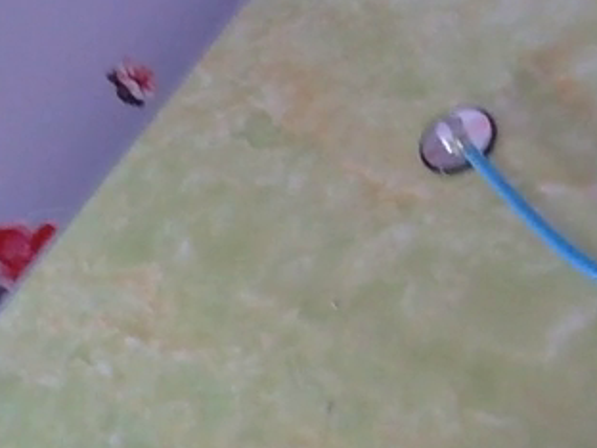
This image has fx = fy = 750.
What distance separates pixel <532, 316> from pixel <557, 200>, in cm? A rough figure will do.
7cm
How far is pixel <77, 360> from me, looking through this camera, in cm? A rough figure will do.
51cm
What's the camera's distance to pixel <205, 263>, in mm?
490mm
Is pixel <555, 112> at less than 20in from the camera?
Yes
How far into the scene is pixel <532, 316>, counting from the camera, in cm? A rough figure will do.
34cm
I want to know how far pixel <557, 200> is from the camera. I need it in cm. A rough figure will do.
37cm
